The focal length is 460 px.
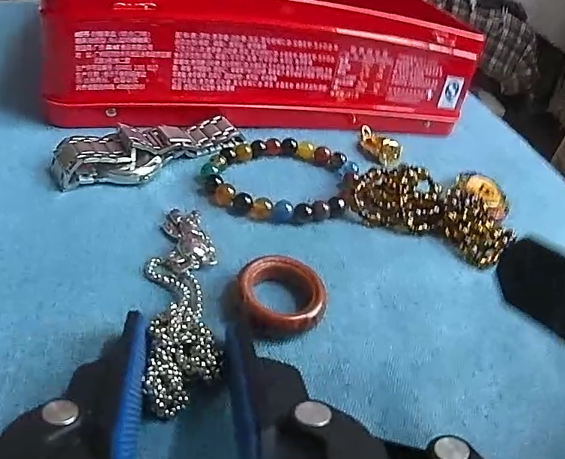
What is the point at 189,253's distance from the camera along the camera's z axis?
14.7 cm

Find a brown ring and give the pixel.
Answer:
[282, 296]

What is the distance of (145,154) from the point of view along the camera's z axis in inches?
6.99

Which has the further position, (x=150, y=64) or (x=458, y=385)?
(x=150, y=64)

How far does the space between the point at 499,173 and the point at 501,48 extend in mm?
2062

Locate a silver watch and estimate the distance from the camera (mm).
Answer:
(124, 159), 170 mm

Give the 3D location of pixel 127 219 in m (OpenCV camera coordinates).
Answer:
(-0.054, -0.004, 0.156)

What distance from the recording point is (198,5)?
175 mm

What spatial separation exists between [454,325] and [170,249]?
103 millimetres

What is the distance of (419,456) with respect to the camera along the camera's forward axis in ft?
0.243

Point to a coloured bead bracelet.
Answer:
(277, 178)

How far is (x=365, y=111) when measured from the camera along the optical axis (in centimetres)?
24.0

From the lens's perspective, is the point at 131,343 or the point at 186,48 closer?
the point at 131,343

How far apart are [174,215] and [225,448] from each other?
8.7 centimetres

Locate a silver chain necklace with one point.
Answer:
(179, 347)

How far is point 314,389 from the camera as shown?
0.122 metres

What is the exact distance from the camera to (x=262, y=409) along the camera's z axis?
8.2cm

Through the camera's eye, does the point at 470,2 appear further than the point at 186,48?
Yes

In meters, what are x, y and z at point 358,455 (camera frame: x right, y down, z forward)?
(0.014, 0.036, 0.068)

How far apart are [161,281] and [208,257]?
1.9 cm

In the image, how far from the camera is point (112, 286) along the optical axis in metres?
0.132
